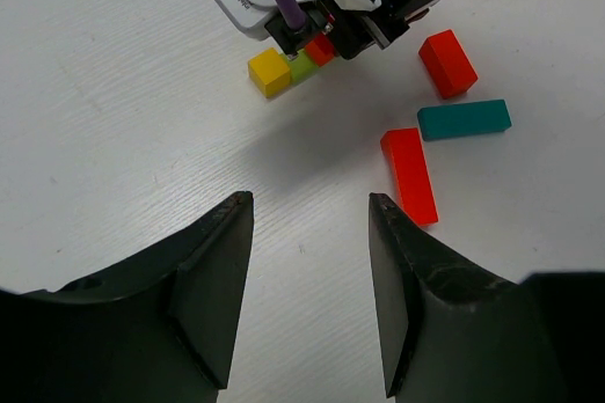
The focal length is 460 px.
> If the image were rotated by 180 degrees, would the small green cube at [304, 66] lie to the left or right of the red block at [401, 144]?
Right
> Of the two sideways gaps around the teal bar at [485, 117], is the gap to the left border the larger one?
Yes
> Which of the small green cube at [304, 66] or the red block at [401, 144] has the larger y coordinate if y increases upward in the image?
The small green cube
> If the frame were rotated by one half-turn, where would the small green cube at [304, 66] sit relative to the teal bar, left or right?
Right
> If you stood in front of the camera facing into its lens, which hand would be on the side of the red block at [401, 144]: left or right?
Left
